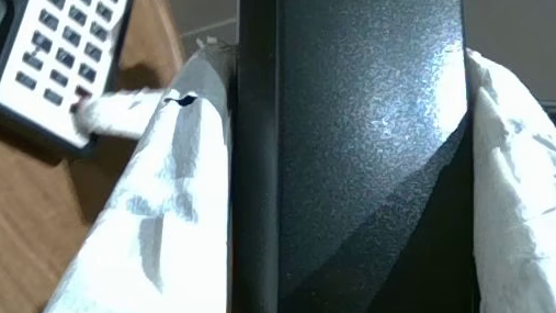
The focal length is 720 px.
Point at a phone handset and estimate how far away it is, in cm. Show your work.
Location: (349, 63)
Opposite edges: (238, 89), (464, 77)
Apparent span = √((464 − 238)² + (89 − 77)²) = 226 px
Actual span ≈ 3.2 cm
Distance = focal length × actual span / apparent span = 720 × 3.2 / 226 = 10.2 cm
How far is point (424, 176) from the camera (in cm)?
9.6
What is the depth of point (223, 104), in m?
0.10
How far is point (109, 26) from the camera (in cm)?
48.1
